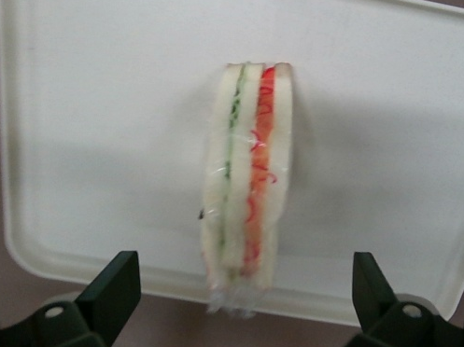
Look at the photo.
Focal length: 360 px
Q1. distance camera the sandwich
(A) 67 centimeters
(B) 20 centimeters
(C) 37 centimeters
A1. B

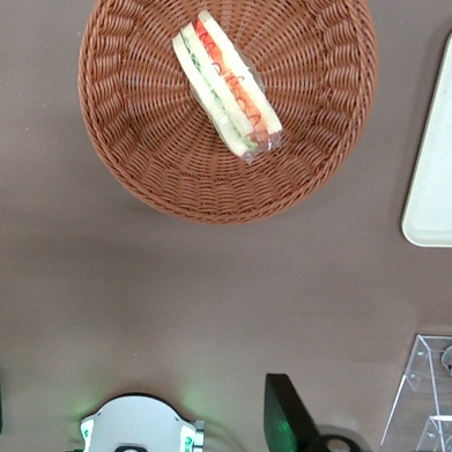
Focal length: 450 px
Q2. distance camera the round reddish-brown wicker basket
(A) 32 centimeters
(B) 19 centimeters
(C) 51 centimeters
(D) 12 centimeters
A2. C

